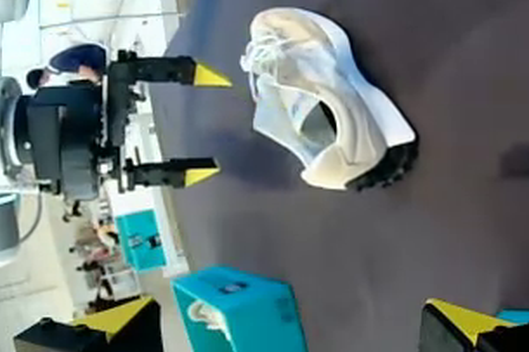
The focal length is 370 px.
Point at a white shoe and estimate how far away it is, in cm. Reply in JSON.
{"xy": [347, 141], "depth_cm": 34.6}
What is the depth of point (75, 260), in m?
6.287
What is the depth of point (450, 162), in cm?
34.6
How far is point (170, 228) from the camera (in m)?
1.685
